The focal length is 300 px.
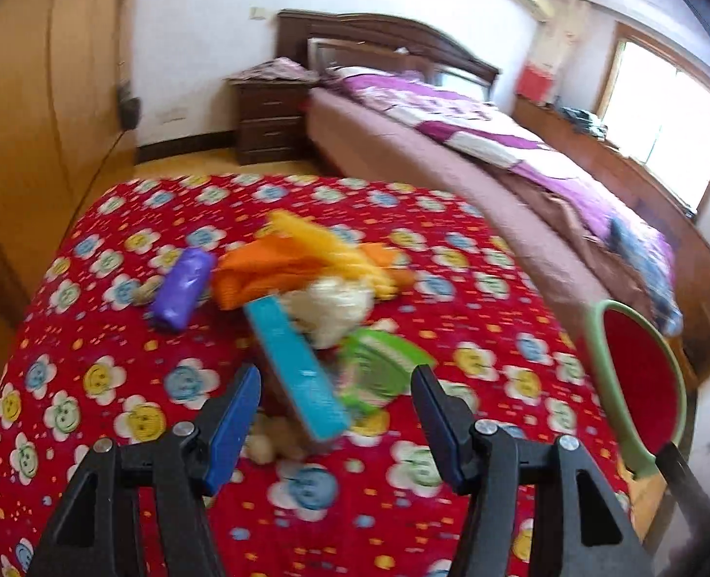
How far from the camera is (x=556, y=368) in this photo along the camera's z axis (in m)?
0.233

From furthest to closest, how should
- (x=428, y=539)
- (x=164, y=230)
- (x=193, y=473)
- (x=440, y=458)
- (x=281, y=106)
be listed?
(x=281, y=106), (x=164, y=230), (x=428, y=539), (x=440, y=458), (x=193, y=473)

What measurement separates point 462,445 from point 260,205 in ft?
1.053

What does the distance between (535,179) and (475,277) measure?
0.714 metres

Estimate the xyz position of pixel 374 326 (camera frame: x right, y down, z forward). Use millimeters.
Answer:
(15, 30, 236)

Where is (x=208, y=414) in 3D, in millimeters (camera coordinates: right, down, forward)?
(-44, 38, 77)

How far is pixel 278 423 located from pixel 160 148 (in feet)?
6.663

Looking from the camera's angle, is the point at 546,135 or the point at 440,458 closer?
the point at 440,458

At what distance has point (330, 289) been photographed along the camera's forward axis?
16.1 centimetres

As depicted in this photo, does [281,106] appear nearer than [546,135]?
Yes

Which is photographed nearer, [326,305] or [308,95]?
[326,305]

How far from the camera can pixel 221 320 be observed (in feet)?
0.690

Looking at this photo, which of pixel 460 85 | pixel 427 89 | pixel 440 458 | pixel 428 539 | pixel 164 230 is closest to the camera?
pixel 440 458

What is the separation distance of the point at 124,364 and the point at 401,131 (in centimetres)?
116.7

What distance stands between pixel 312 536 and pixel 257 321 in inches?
5.07

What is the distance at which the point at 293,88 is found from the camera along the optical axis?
1371mm

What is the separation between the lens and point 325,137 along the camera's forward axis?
4.518 feet

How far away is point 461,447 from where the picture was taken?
0.070 m

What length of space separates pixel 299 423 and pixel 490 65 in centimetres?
318.0

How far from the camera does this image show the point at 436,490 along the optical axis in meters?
0.151

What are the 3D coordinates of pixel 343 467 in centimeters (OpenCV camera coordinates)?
(-0.6, 10.7, 15.6)

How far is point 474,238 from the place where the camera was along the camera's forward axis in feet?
1.184

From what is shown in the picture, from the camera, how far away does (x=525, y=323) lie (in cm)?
26.8
